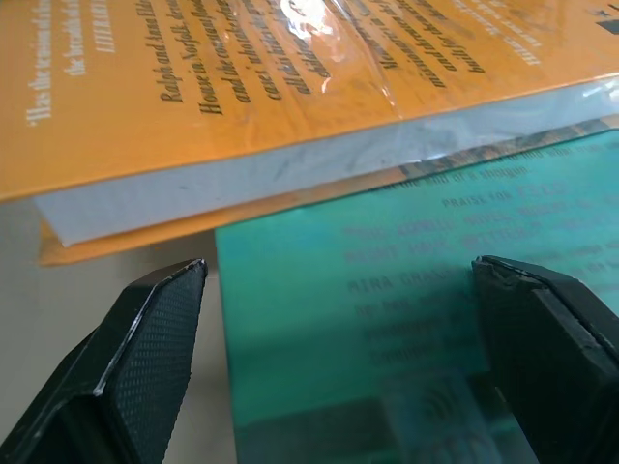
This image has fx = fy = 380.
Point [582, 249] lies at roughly 4.2 in from the camera.
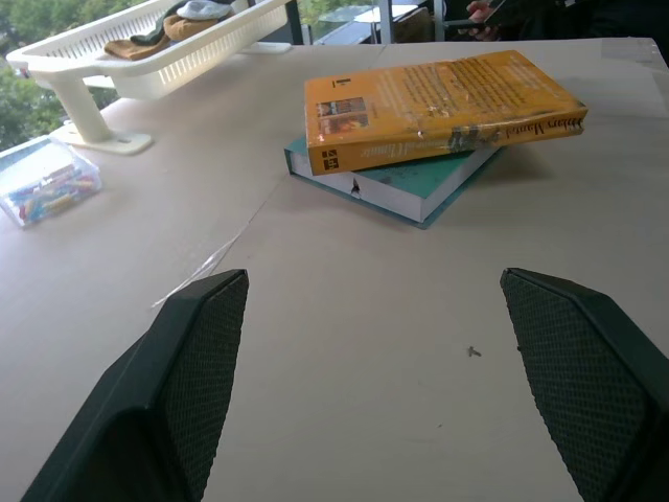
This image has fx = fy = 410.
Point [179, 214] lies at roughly 15.0 in from the camera.
